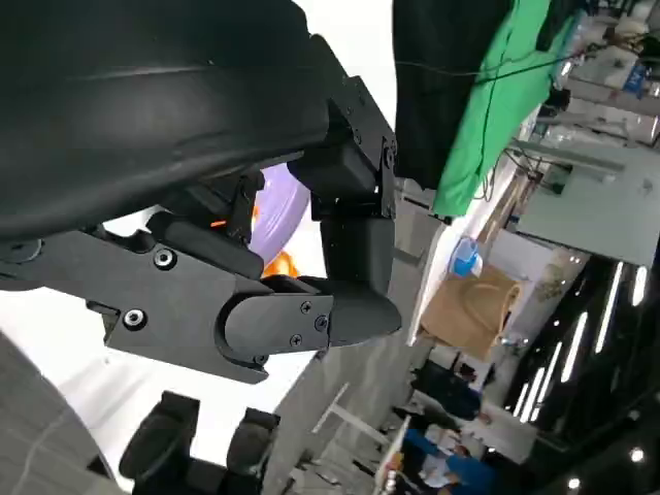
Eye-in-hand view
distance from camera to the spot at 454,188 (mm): 897
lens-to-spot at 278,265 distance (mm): 476
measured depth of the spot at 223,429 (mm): 562
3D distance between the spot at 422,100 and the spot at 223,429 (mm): 680
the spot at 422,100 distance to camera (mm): 800
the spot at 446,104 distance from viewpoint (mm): 783
